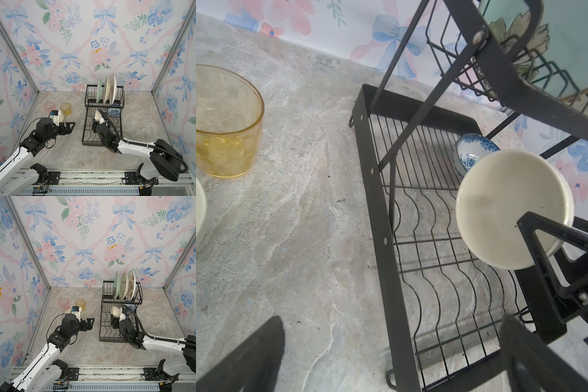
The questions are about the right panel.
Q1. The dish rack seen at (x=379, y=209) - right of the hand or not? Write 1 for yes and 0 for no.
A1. 0

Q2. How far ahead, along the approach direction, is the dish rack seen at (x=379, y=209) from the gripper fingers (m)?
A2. About 0.188 m.

